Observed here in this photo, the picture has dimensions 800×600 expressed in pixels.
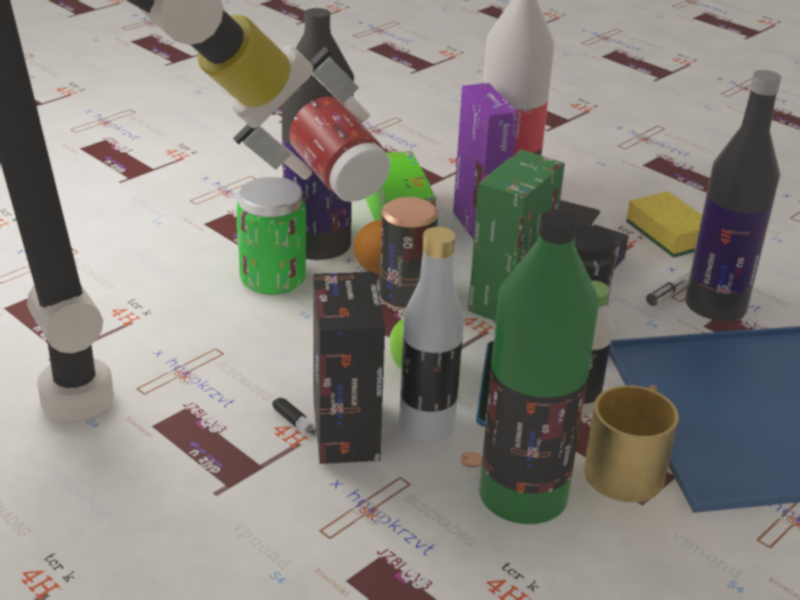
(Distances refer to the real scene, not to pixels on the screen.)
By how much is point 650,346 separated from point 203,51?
2.044 feet

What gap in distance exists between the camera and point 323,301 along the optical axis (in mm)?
1147

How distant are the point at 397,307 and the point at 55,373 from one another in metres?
0.41

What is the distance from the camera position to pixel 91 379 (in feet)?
4.07

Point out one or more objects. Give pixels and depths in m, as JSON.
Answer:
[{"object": "jar", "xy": [271, 235], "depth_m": 1.395}, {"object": "box", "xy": [480, 145], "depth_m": 1.498}]

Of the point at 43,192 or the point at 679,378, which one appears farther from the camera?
the point at 679,378

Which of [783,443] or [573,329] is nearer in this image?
[573,329]

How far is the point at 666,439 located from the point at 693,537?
0.315ft

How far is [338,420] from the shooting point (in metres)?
1.17

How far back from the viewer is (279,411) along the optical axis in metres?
1.25

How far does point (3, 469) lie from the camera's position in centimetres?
117.5

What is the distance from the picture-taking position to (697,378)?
1.34m

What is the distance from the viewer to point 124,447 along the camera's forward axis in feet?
3.96

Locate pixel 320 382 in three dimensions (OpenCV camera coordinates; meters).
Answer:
(-0.076, 0.079, 1.140)

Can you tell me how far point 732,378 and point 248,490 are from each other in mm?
558

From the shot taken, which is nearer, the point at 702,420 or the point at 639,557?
the point at 639,557

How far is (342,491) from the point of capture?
116.7 centimetres

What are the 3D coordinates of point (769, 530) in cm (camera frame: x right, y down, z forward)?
(35.5, 22.1, 114.5)
